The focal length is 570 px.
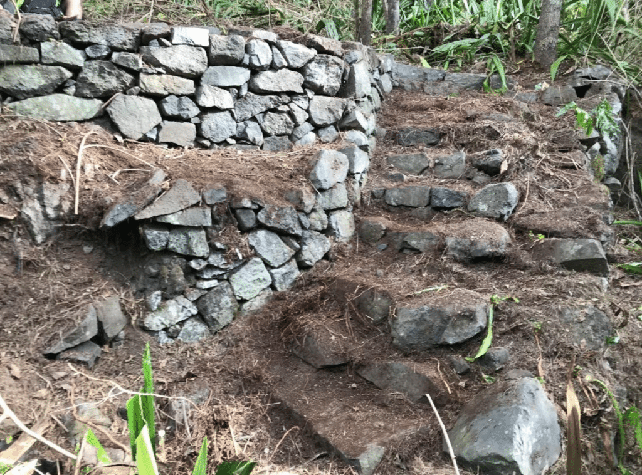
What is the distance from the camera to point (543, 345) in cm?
311

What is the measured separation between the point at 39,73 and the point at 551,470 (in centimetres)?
374

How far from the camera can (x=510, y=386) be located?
276 cm

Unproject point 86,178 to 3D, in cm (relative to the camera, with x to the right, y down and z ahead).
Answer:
(-146, -37, 354)

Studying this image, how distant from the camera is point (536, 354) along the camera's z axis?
3068 millimetres

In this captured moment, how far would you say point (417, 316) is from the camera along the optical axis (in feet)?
10.7

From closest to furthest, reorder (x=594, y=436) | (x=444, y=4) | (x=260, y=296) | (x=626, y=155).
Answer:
1. (x=594, y=436)
2. (x=260, y=296)
3. (x=626, y=155)
4. (x=444, y=4)

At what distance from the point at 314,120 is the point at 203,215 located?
155 centimetres

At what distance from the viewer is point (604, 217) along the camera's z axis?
4.06 m

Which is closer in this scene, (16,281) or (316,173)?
(16,281)

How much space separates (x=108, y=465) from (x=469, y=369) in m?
1.88

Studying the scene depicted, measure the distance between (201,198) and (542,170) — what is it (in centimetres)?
274

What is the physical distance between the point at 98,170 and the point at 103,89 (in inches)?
24.8

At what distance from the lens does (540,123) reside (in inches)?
201

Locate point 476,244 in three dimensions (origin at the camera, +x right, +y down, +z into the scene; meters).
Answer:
(1.04, 0.05, 3.78)

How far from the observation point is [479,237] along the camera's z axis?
12.5 feet

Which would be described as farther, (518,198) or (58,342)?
(518,198)

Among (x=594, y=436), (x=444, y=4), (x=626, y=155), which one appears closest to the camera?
(x=594, y=436)

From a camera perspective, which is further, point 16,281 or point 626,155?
point 626,155

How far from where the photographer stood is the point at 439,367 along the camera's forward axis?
3.07 m

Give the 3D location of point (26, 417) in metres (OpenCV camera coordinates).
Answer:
(-1.38, 0.85, 2.67)

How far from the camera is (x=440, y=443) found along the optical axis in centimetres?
271

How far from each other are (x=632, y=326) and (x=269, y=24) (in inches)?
144
